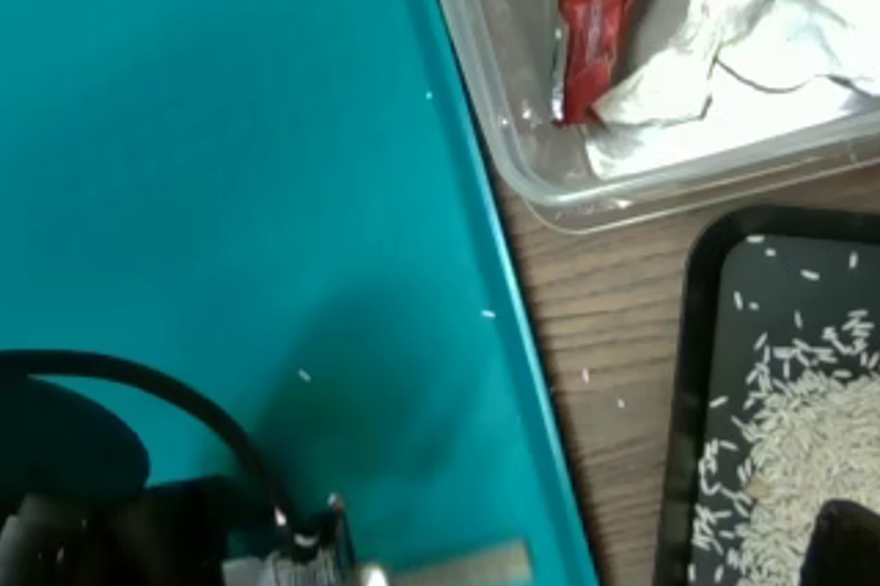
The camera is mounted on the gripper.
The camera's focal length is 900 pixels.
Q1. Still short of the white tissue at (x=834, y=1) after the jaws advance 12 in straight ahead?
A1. No

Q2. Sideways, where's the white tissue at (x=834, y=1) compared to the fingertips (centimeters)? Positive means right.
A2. 15.2

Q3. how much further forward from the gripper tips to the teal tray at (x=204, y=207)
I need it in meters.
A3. 0.313

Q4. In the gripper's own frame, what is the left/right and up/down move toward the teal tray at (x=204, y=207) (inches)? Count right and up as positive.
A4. [-3.2, -3.9]

